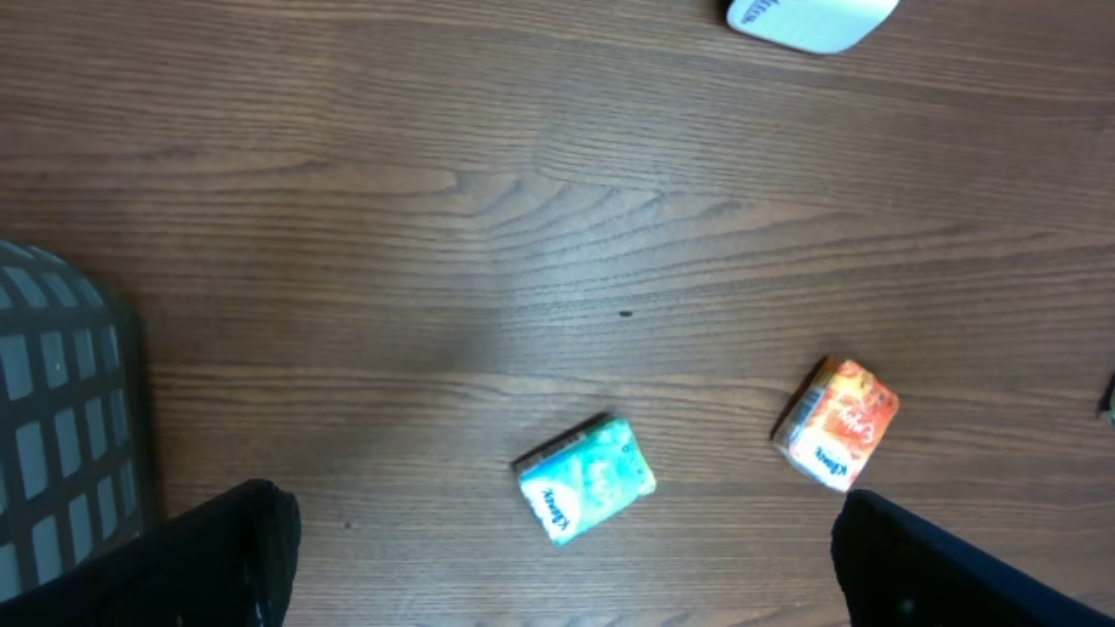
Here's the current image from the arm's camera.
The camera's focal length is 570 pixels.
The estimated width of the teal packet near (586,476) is 7.3 cm.
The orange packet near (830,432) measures 5.7 cm across.
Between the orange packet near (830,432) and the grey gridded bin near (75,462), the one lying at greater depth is the orange packet.
